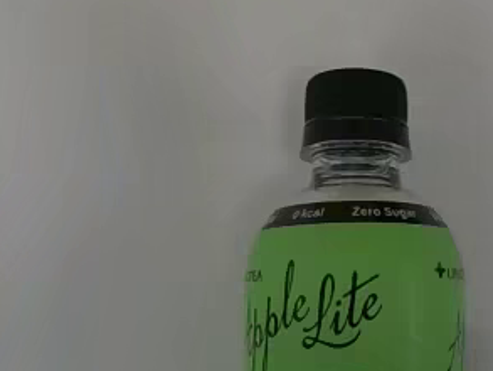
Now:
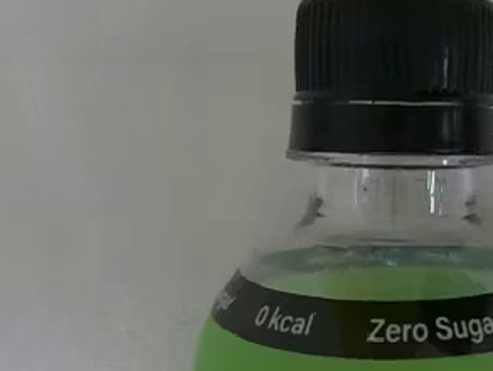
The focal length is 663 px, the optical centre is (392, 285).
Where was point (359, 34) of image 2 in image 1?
[341, 88]
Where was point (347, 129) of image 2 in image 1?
[335, 130]
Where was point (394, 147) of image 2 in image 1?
[359, 138]
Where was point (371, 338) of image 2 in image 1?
[353, 214]
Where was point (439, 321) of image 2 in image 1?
[386, 208]
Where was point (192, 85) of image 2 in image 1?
[228, 141]
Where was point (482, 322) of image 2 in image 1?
[406, 212]
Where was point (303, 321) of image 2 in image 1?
[319, 211]
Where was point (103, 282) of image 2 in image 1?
[161, 262]
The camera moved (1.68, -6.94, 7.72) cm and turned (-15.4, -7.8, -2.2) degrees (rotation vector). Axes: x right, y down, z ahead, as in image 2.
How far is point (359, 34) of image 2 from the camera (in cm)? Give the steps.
In image 1: (341, 88)
Lens distortion: small
With the camera's turn undone = (341, 88) rotated by (15.4, 7.8, 2.2) degrees = (444, -129)
Disparity in y = -129 − 34 = -163 px
Pixels from centre = -129 − 285 = -414 px
Depth = (focal length × move down − pixels from centre × move ahead) ÷ disparity = (663 × (-6.94) − (-414) × 7.72) ÷ (-163) = (-4601.22 − (-3196.08)) ÷ (-163) = -1405.14 ÷ (-163) = 8.6 cm
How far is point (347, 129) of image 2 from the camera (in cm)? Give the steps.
In image 1: (335, 130)
Lens distortion: small
With the camera's turn undone = (335, 130) rotated by (15.4, 7.8, 2.2) degrees = (435, -76)
Disparity in y = -76 − 129 = -205 px
Pixels from centre = -76 − 285 = -361 px
Depth = (focal length × move down − pixels from centre × move ahead) ÷ disparity = (663 × (-6.94) − (-361) × 7.72) ÷ (-205) = (-4601.22 − (-2786.92)) ÷ (-205) = -1814.3 ÷ (-205) = 8.9 cm
